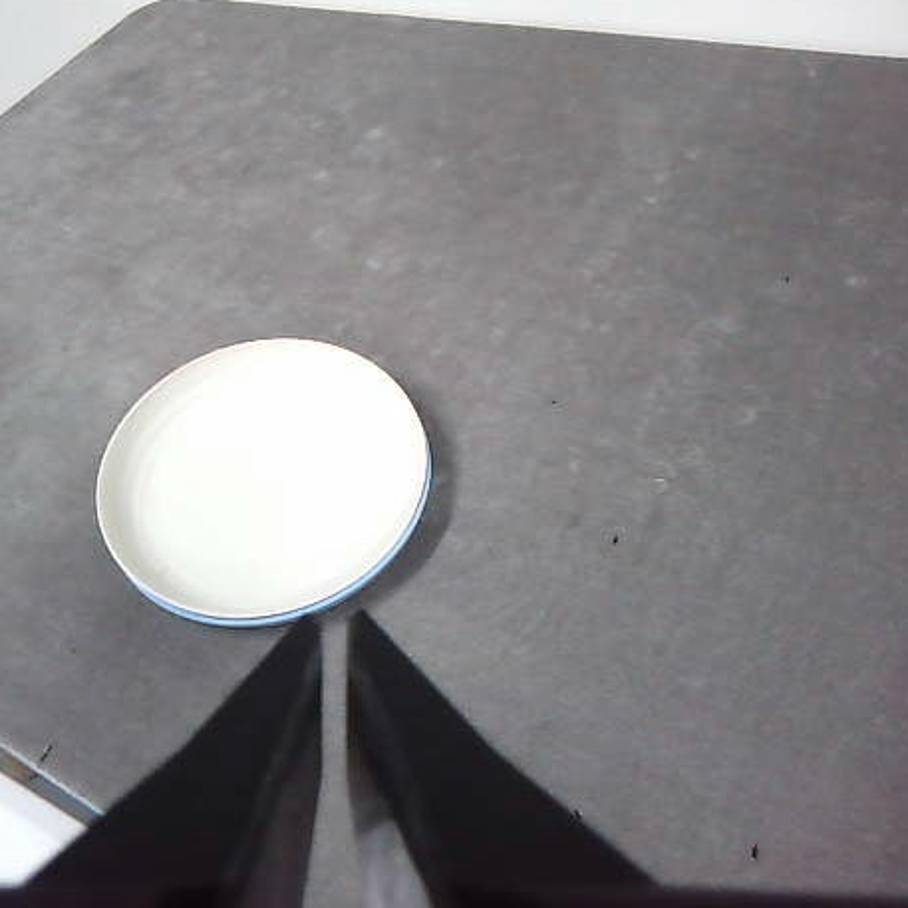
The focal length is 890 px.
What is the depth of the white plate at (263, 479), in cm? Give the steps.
Actual size ≈ 20.1 cm
Edges: (104, 538), (420, 425)
Apparent size = √((420 - 104)² + (538 - 425)²) = 336 px
Distance = focal length · actual size / apparent size = 890 · 20.1 / 336 = 53.2 cm
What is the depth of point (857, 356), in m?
0.540
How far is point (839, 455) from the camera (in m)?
0.500
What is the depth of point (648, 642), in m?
0.452
